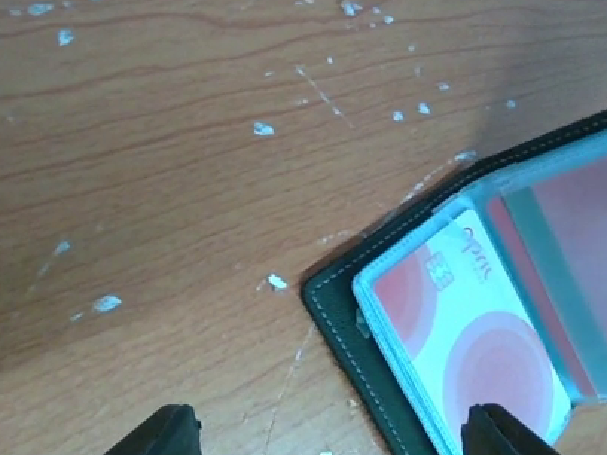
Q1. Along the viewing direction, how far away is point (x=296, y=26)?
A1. Close to 18.9 cm.

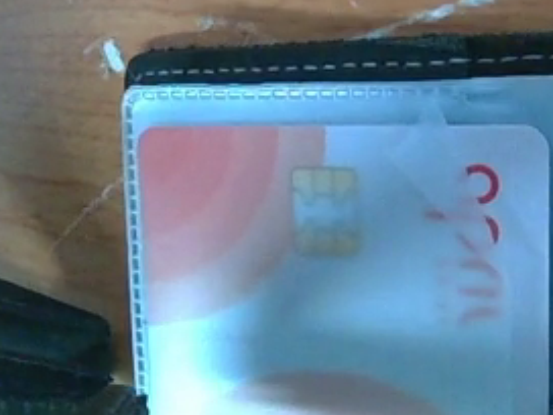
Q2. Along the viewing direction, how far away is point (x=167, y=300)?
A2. Close to 11.2 cm.

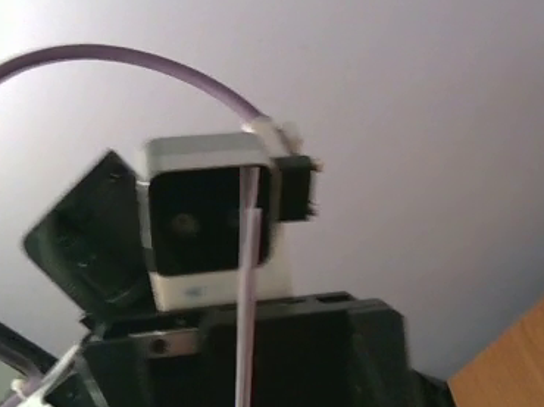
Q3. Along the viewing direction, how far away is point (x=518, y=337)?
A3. Close to 57.5 cm.

